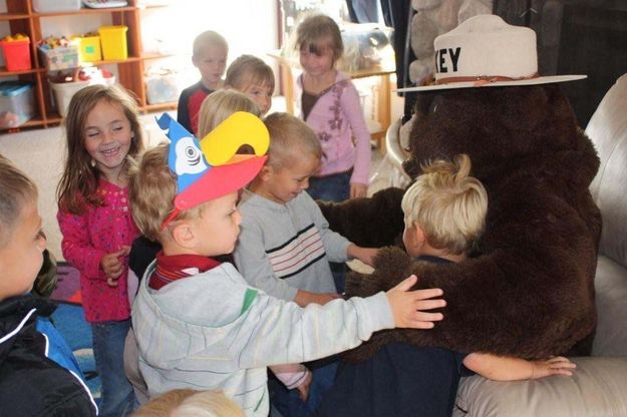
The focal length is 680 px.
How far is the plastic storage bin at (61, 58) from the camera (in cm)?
520.3
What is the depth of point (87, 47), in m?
5.51
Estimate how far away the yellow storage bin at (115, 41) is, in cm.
553.1
